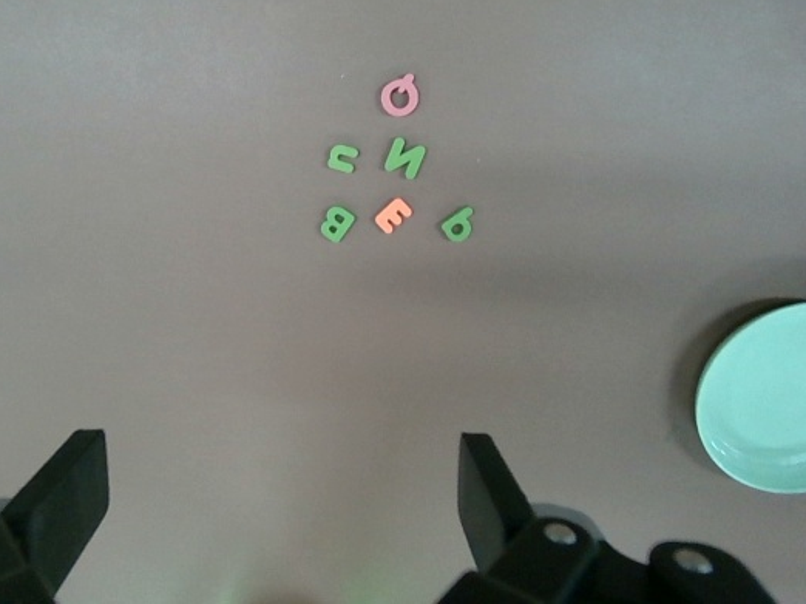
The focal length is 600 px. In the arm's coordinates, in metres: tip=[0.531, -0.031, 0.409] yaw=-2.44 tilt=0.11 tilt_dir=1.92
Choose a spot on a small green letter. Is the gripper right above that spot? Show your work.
Small green letter: at (337, 224)
Spot straight below the gripper: (324, 224)
Error right in the picture ≈ 0.011 m
Error up in the picture ≈ 0.000 m
Picture right, in the arm's axes = (cos(yaw), sin(yaw)) = (cos(-2.44), sin(-2.44)) = (-0.764, -0.645)
Picture up, in the arm's axes = (-sin(yaw), cos(yaw)) = (0.645, -0.764)
Move = error right × picture right + error up × picture up = 0.011 × (-0.764, -0.645) + 0.000 × (0.645, -0.764) = (-0.008, -0.007) m
New position = tip + move = (0.531, -0.031) + (-0.008, -0.007) = (0.523, -0.038) m
Length of the move = √((-0.008)² + (-0.007)²) = 0.011 m
Lined up (within 0.02 m)? 0.011 < 0.02, so yes
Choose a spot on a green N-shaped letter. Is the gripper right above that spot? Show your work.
Green N-shaped letter: at (399, 156)
Spot straight below the gripper: (324, 224)
Error right in the picture ≈ 0.069 m
Error up in the picture ≈ 0.063 m
Picture right, in the arm's axes = (cos(yaw), sin(yaw)) = (cos(-2.44), sin(-2.44)) = (-0.764, -0.645)
Picture up, in the arm's axes = (-sin(yaw), cos(yaw)) = (0.645, -0.764)
Move = error right × picture right + error up × picture up = 0.069 × (-0.764, -0.645) + 0.063 × (0.645, -0.764) = (-0.012, -0.093) m
New position = tip + move = (0.531, -0.031) + (-0.012, -0.093) = (0.519, -0.124) m
Length of the move = √((-0.012)² + (-0.093)²) = 0.094 m
Lined up (within 0.02 m)? 0.094 ≥ 0.02, so no
